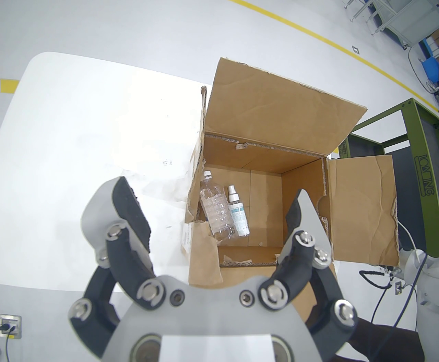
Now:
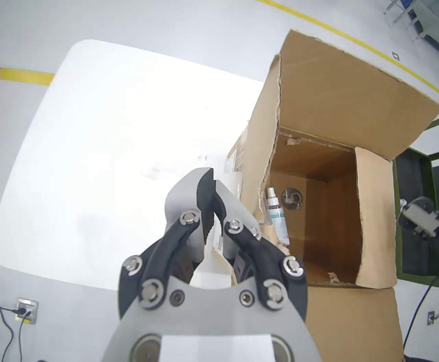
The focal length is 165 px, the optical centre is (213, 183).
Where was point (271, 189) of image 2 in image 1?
[231, 187]
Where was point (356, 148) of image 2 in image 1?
[295, 148]
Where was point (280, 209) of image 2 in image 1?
[240, 204]
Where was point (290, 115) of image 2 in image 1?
[234, 125]
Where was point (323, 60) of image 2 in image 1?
[251, 81]
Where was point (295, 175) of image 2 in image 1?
[253, 172]
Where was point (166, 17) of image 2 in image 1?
[131, 17]
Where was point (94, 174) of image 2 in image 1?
[64, 186]
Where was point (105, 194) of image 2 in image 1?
[76, 204]
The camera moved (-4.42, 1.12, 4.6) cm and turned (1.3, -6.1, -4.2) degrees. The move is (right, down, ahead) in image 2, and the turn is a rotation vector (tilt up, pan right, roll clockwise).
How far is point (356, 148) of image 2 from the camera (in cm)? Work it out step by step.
In image 1: (295, 148)
Lens distortion: too large to triangulate
Estimated depth: about 28.8 cm
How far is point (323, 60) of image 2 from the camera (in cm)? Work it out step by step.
In image 1: (251, 81)
Lens distortion: too large to triangulate
Estimated depth: about 19.8 cm
